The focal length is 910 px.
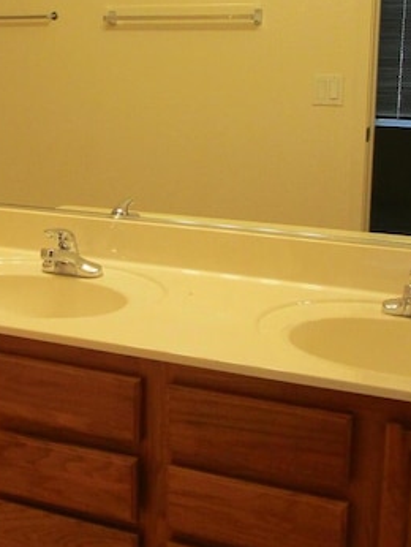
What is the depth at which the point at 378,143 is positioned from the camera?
2.04 m

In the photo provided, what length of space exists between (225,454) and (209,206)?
2.21 feet

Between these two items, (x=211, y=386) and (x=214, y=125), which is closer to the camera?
(x=211, y=386)

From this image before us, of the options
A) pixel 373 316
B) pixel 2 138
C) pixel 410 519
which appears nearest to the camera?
pixel 410 519

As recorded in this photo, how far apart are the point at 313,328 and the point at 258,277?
26cm

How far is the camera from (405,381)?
1607mm

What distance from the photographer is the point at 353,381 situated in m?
1.60

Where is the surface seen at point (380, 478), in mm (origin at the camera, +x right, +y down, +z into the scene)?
(300, 354, 1659)

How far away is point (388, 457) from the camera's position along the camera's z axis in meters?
1.63

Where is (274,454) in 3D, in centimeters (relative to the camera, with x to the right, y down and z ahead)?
(12, 33, 171)

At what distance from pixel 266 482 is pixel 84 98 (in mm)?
1074

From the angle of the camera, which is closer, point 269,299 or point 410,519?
point 410,519

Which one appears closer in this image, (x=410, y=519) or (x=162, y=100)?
(x=410, y=519)

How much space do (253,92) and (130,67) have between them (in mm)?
324

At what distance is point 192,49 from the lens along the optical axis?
2.14 metres

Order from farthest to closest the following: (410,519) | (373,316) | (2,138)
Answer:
(2,138), (373,316), (410,519)

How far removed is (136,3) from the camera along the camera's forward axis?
2.16 metres

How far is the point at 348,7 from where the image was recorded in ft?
6.54

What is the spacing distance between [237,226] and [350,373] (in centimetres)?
63

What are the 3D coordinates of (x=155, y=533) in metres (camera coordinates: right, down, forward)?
(-0.10, 0.52, 1.85)

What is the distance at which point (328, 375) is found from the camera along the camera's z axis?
5.32 feet

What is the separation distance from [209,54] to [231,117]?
0.16 metres

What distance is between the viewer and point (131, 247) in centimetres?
226
